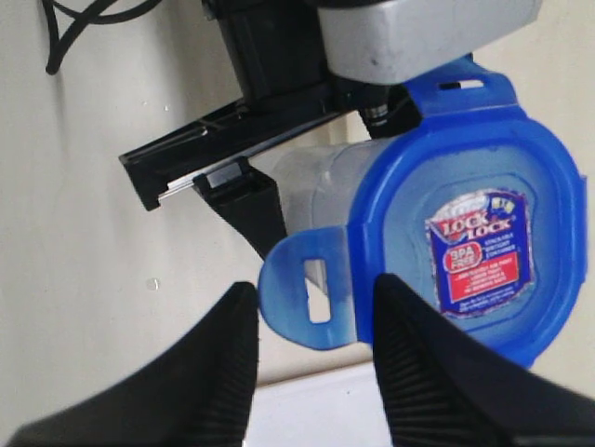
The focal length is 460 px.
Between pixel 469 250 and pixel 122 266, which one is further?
pixel 122 266

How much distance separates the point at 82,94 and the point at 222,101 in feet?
0.25

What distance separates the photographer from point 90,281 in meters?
0.27

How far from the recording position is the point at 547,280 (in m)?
0.16

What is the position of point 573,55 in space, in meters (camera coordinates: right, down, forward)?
(0.233, -0.126, 0.391)

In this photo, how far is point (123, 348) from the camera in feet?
0.90

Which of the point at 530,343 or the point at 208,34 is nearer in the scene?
the point at 530,343

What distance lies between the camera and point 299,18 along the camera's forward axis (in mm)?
155

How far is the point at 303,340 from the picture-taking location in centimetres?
13.4

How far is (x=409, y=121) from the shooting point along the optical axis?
14.2 cm

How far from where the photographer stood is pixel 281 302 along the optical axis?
130mm

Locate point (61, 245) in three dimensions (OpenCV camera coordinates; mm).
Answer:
(-131, 23, 258)

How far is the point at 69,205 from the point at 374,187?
196mm

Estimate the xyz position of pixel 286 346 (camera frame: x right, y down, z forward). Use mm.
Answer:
(-7, 101, 324)

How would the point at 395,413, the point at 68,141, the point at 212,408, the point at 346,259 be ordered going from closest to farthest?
the point at 212,408, the point at 395,413, the point at 346,259, the point at 68,141

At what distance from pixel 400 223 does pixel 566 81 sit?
0.34 m

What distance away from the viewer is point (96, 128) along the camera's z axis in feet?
0.84

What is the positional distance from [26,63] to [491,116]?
23.0cm

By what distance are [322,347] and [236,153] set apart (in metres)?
0.09

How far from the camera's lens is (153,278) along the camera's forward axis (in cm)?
27.8

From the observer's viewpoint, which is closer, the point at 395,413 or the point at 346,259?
the point at 395,413

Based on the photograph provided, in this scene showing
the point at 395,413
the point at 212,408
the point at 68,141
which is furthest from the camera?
the point at 68,141

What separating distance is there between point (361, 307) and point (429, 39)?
0.251 ft
